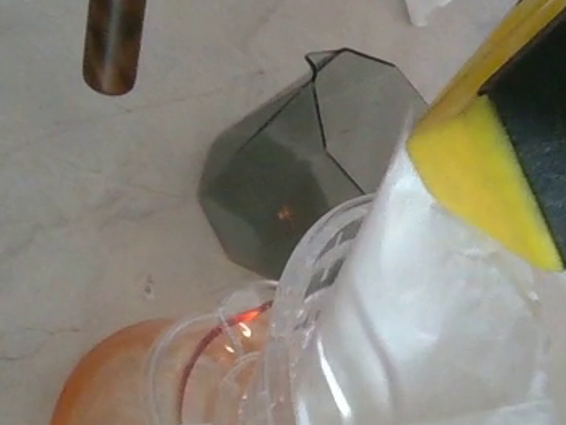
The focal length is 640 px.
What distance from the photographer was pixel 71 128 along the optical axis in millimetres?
312

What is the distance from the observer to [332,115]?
0.275 meters

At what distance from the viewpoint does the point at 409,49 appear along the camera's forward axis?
1.646 feet

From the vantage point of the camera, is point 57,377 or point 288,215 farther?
point 288,215

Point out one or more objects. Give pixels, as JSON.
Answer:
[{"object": "filter", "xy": [471, 424]}, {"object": "clear dripper", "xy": [309, 327]}]

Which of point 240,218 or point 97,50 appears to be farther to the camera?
point 240,218

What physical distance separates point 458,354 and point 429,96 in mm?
387

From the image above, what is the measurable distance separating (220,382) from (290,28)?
0.286 metres

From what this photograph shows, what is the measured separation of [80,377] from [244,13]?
0.799 feet

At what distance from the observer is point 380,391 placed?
0.138 meters

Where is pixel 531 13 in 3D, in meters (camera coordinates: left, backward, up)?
(-0.043, -0.109, 0.034)

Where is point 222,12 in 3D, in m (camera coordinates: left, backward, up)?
(0.034, -0.396, 0.117)

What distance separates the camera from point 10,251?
275 mm

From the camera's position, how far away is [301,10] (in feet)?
1.443

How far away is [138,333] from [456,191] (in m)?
0.211

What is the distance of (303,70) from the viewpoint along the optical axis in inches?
16.49

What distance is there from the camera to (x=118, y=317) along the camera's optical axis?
11.38 inches

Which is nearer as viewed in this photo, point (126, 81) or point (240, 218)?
point (126, 81)
